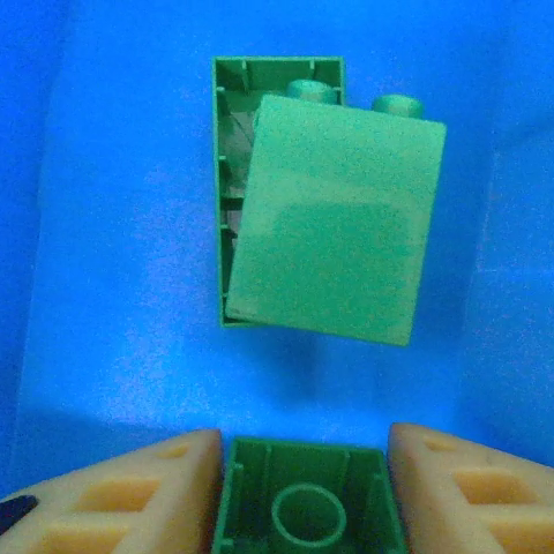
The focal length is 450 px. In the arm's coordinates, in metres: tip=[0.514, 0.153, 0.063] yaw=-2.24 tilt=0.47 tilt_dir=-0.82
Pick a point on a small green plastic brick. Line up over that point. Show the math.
Small green plastic brick: at (306, 514)
Spot straight below the gripper: (305, 440)
Offset right in the image ≈ -0.001 m
Offset up in the image ≈ -0.012 m
Image right, in the arm's axes = (cos(yaw), sin(yaw)) = (cos(-2.24), sin(-2.24)) = (-0.620, -0.784)
Image up, in the arm's axes = (-sin(yaw), cos(yaw)) = (0.784, -0.620)
Move = offset right · image right + offset up · image up = -0.001 · (-0.620, -0.784) + (-0.012) · (0.784, -0.620) = (-0.009, 0.008) m
New position = tip + move = (0.514, 0.153) + (-0.009, 0.008) = (0.505, 0.161) m
Length of the move = √((-0.009)² + 0.008²) = 0.012 m
Lined up before the move (within 0.02 m)? 0.012 < 0.02, so yes
